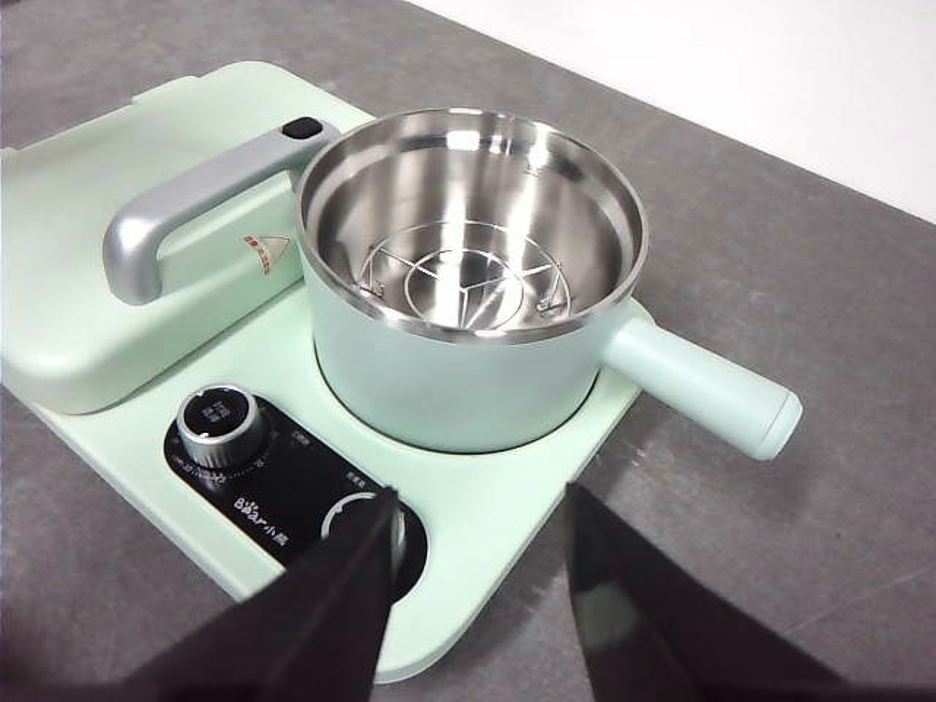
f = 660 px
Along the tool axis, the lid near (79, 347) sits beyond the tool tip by 6.4 inches.
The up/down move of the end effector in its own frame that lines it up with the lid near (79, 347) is 1.2 inches down.
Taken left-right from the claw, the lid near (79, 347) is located 6.8 inches left.
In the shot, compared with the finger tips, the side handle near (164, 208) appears higher.
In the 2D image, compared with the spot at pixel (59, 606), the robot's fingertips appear higher.
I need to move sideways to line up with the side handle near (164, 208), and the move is 5.4 inches left.
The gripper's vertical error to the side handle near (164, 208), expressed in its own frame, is 1.0 inches up.
